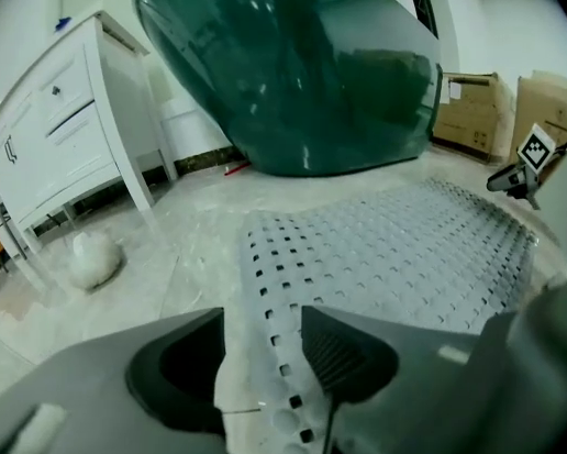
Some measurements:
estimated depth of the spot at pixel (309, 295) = 17.9 cm
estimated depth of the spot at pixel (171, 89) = 61.0 cm
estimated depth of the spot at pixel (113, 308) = 16.5 cm
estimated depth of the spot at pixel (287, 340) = 14.0 cm
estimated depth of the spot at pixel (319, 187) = 45.1 cm
